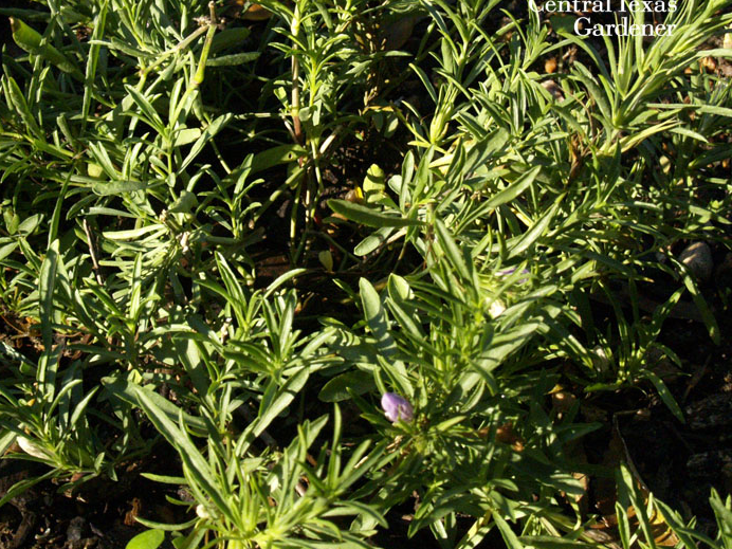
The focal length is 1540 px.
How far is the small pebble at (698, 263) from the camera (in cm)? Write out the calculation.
Endpoints: (697, 241), (697, 280)
Physical size: about 2.1 cm
Apparent size = 280 - 241 = 39 px
Distance = focal length * physical size / apparent size = 1540 * 2.1 / 39 = 82.9 cm
